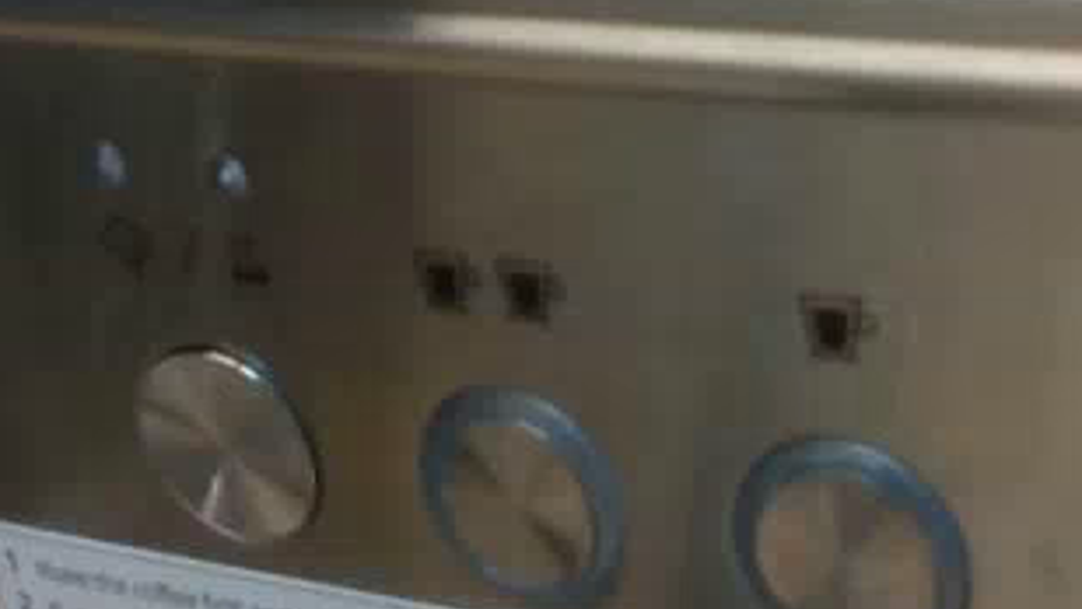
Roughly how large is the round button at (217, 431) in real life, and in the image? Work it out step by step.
Actual size ≈ 1.9 cm
Edges: (169, 354), (284, 538)
Size in pixels = √((284 − 169)² + (538 − 354)²) = 217 px
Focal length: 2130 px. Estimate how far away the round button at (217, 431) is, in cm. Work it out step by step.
Depth = focal length × actual size / size in pixels = 2130 × 1.9 / 217 = 18.6 cm
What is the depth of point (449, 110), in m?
0.164
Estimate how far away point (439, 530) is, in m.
0.183
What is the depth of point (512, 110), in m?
0.161
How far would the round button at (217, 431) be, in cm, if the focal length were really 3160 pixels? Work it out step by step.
Depth = focal length × actual size / size in pixels = 3160 × 1.9 / 217 = 27.7 cm
